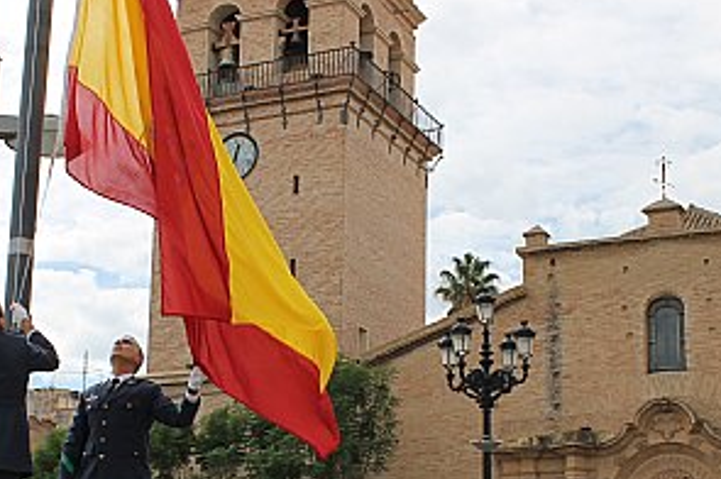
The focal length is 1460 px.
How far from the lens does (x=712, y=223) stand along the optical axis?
170 feet

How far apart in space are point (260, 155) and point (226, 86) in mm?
2771

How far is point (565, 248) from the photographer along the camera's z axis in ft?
137

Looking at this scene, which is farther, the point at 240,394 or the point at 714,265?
the point at 714,265

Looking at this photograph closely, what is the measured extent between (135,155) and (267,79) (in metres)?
37.9

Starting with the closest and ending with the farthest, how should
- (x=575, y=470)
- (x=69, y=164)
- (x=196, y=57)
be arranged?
(x=69, y=164) → (x=575, y=470) → (x=196, y=57)

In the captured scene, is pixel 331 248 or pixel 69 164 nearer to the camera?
pixel 69 164

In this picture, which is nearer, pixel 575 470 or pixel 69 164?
pixel 69 164

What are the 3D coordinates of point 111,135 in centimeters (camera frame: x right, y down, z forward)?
(-154, -64, 899)

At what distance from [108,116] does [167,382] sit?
116 ft

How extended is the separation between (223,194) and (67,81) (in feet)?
3.97

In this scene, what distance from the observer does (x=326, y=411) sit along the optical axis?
959cm

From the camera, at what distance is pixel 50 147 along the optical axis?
10.9 meters

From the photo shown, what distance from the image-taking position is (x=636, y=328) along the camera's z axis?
132 feet

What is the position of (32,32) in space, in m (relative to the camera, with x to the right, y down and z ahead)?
(-2.04, -1.29, 9.14)

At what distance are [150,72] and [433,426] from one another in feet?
110

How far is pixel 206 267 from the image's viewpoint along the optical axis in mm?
8890

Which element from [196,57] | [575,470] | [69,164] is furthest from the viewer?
[196,57]

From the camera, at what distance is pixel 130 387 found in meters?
8.90

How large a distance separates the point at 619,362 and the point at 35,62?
32903mm

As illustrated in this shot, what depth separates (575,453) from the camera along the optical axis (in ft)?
129

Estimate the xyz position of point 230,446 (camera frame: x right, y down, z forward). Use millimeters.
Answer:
(-3614, 5756, 40300)

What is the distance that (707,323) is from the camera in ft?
130
